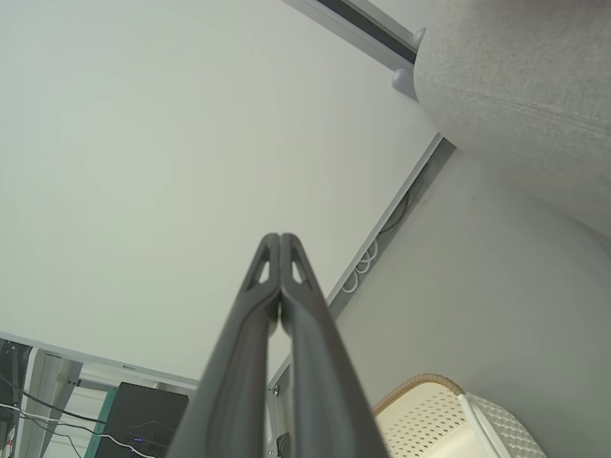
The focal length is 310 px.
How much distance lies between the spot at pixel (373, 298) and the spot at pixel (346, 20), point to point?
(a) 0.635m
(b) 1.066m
a
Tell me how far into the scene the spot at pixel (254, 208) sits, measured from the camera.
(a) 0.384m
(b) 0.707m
b
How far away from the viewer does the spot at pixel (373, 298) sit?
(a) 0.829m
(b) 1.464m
a
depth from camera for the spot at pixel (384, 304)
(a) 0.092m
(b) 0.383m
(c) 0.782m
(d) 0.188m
c
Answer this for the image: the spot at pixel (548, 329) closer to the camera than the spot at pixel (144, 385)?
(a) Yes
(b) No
a
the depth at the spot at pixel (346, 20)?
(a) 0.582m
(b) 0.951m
a
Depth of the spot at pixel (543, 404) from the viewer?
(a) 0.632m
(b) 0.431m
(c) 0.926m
b
